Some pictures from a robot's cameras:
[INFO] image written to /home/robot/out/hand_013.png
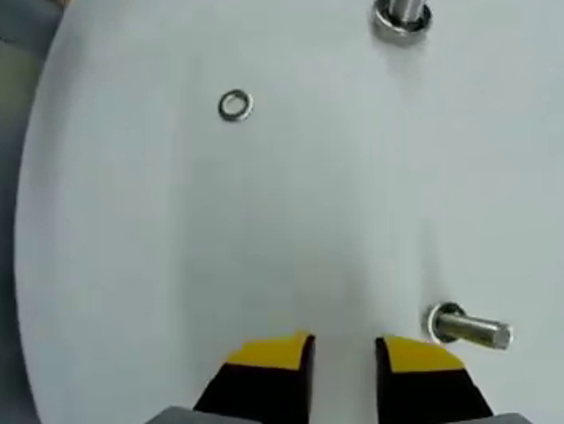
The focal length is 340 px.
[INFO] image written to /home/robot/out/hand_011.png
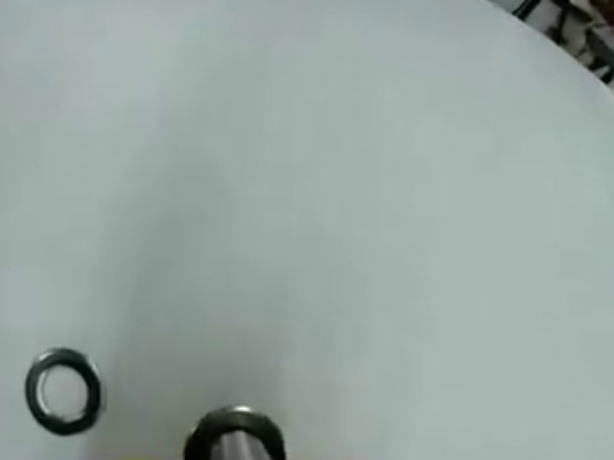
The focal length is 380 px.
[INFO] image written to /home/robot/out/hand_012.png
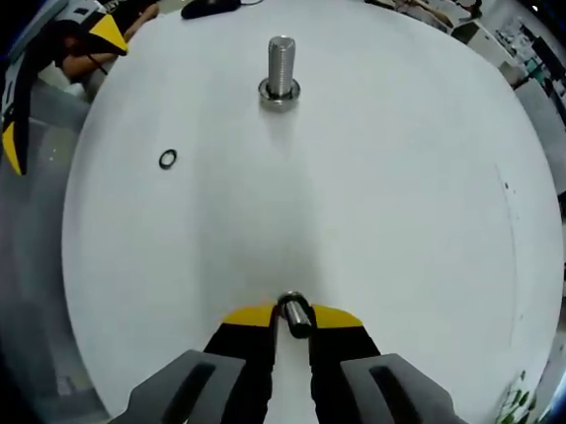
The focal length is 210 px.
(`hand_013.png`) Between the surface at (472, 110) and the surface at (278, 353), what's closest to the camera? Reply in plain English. Comparing how far the surface at (472, 110) and the surface at (278, 353) are from the camera, the nearer is the surface at (278, 353).
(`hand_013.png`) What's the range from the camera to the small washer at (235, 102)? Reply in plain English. In camera coordinates, the small washer at (235, 102) has a depth of 0.174 m.
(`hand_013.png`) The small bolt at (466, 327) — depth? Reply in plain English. The distance between the lens and the small bolt at (466, 327) is 0.108 m.
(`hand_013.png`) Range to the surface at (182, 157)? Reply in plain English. The picture puts the surface at (182, 157) at a depth of 0.170 m.
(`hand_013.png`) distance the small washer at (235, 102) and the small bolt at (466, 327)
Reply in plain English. A straight line from the small washer at (235, 102) to the small bolt at (466, 327) would be 0.153 m long.
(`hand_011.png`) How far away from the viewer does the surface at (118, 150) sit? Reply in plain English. The scene depth at the surface at (118, 150) is 0.156 m.
